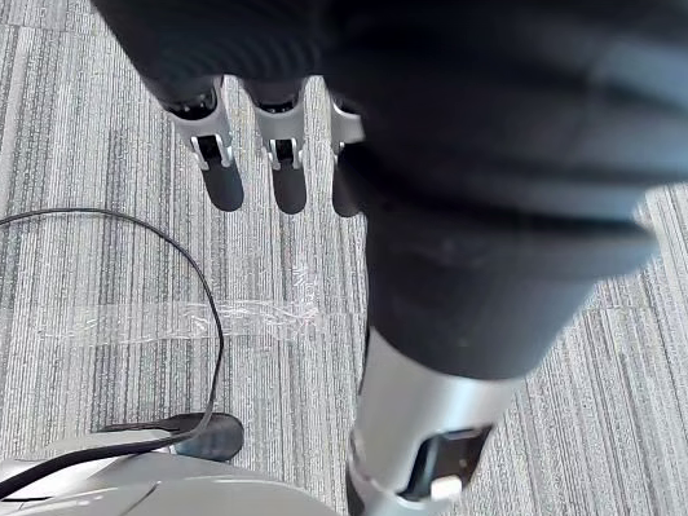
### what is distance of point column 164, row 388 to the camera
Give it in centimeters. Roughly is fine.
53 centimeters

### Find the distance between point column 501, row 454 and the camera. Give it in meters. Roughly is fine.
0.66 meters

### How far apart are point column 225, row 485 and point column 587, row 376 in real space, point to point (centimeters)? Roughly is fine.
83 centimeters

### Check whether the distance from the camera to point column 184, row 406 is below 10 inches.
No

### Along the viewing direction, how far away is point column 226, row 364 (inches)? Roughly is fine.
22 inches

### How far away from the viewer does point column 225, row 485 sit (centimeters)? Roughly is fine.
13 centimeters

